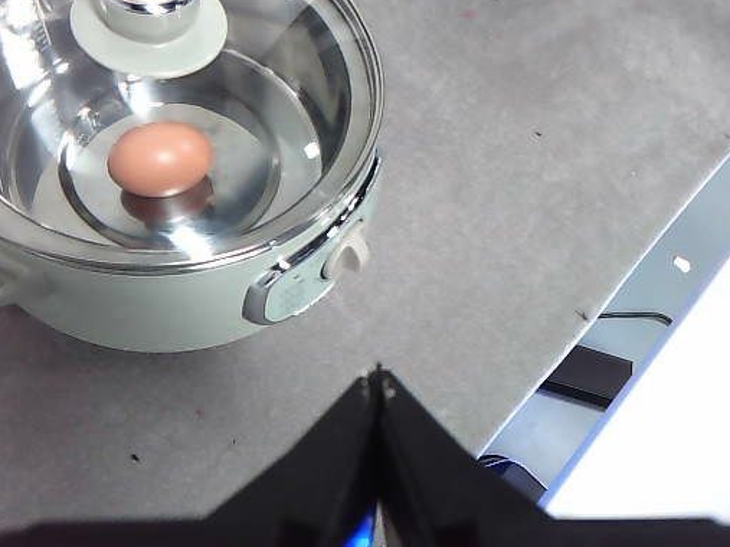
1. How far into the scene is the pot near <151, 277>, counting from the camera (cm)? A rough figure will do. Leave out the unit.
30
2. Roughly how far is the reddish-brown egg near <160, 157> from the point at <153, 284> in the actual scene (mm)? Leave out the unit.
121
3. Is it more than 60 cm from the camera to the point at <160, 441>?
no
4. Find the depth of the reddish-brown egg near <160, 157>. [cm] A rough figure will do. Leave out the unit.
40
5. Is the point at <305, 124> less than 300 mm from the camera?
no
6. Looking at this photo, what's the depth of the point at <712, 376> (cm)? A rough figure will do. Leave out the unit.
48
